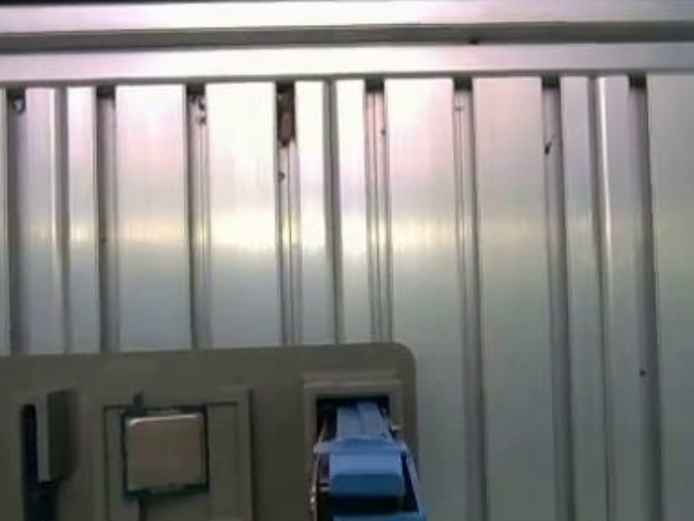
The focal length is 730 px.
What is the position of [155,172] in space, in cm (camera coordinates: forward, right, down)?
(32.6, -8.5, -3.9)

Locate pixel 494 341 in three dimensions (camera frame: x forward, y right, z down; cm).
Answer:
(32.0, 6.6, 3.6)

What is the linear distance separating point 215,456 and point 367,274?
0.102m

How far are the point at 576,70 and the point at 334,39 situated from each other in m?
0.111

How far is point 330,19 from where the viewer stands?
1.085 ft

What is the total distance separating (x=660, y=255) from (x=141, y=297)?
0.233 metres

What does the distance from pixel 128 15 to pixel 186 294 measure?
5.03 inches

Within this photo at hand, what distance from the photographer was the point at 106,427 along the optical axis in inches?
11.73

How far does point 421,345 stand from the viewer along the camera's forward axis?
31.9 centimetres

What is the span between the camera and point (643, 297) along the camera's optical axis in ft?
1.067

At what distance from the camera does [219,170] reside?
0.326 metres

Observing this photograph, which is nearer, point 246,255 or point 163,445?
point 163,445

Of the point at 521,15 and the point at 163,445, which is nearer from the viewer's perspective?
the point at 163,445

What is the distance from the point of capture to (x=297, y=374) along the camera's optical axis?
1.012ft

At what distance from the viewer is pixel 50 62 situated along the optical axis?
0.329 metres

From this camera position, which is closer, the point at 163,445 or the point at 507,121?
the point at 163,445

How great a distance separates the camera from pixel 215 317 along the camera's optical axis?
0.319 meters

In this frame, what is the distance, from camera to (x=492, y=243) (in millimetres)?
325

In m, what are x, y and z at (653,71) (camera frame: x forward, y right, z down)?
(0.332, 0.139, -0.086)

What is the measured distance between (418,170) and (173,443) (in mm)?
159

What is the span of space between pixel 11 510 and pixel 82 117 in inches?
6.85
